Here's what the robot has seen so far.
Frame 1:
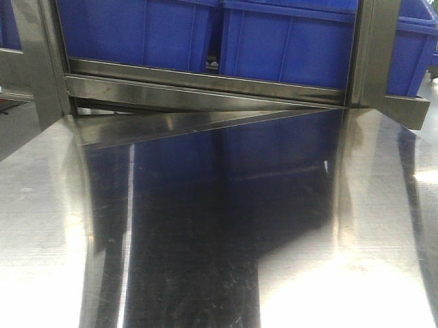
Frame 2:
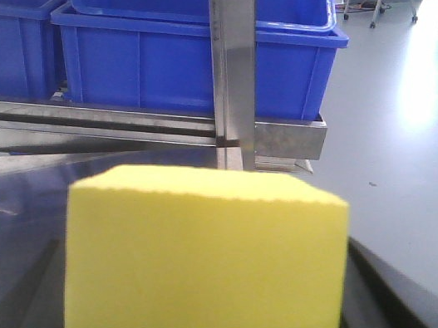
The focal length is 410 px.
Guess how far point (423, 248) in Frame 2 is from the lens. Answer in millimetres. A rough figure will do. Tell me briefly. The camera is 1622 millimetres from point (423, 248) in Frame 2.
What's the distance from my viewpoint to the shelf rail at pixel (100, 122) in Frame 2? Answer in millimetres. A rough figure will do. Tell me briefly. Close to 694 millimetres.
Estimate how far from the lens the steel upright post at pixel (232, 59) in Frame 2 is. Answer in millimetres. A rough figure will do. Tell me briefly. Around 589 millimetres.
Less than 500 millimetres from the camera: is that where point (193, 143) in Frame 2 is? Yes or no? No.
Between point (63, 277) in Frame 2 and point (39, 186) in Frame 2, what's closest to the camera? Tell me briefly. Point (63, 277) in Frame 2 is in front.
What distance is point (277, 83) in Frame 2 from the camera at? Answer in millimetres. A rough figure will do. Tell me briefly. Roughly 691 millimetres from the viewpoint.
